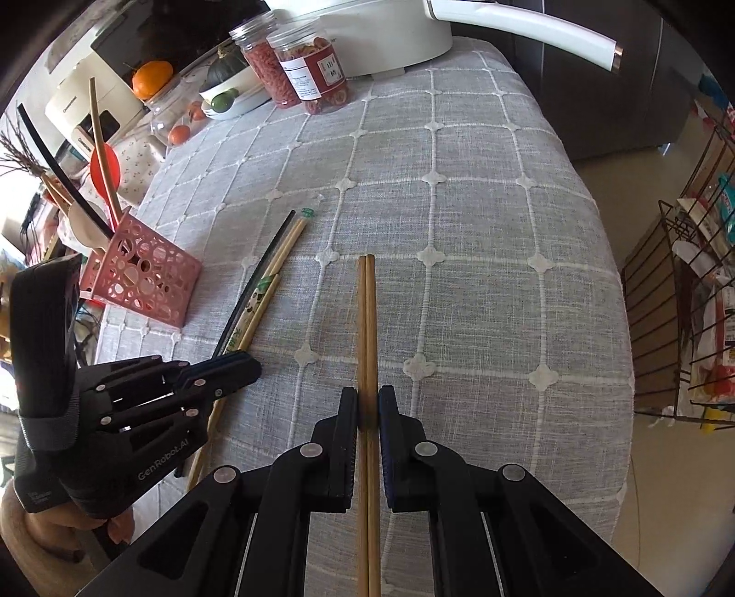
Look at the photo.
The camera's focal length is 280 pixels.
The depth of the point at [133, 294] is 0.165 m.
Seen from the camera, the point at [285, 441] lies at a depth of 0.162 m.
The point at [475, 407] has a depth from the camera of 0.138 m.
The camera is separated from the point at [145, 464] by 0.076 m.
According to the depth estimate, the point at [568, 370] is 0.127 m from the camera.
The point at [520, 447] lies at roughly 0.123 m from the camera.
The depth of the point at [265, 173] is 0.246 m.
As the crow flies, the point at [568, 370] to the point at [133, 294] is 0.302 m.
